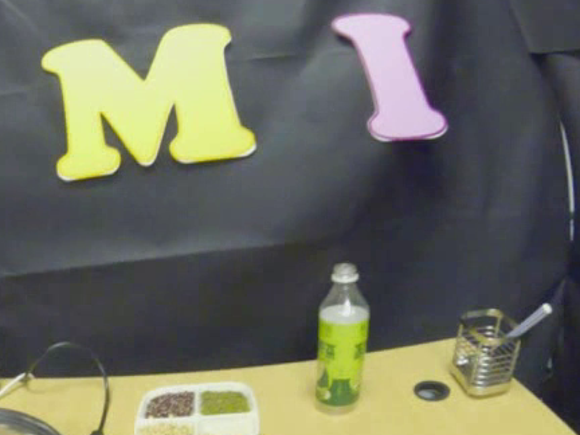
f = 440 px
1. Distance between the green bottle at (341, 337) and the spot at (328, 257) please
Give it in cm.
31.4 cm
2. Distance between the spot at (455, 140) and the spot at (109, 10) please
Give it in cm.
73.8 cm
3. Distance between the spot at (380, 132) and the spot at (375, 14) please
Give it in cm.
29.7 cm
